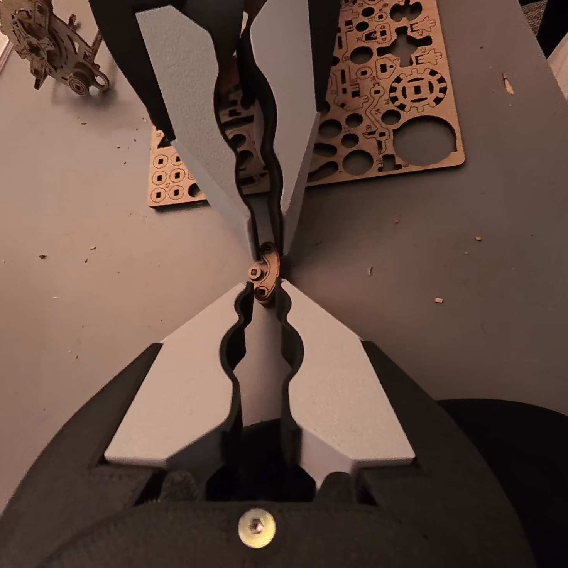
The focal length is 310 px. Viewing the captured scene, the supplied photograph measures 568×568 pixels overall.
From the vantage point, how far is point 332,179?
0.600ft

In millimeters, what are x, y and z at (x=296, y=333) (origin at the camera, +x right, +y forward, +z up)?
(3, 98, -17)

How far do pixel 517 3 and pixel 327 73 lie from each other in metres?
0.151

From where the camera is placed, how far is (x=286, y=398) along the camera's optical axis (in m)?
0.075

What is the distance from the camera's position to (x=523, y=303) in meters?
0.150

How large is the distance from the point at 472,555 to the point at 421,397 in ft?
0.108

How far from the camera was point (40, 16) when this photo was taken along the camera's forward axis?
20.1 centimetres

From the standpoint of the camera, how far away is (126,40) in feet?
0.387

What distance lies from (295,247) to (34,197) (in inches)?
7.69

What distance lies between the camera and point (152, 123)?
0.730 feet

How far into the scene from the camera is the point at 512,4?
0.670 feet

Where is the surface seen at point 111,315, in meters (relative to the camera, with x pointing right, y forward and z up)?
(-0.105, 0.180, -0.020)

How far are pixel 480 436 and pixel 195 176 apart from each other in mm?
159

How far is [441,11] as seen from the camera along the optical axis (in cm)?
21.1

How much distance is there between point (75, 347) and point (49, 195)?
0.117m

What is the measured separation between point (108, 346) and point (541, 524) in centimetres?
21.0

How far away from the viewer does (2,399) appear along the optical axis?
17.3cm

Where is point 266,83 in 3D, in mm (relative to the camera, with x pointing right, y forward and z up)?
(-8, 135, 81)
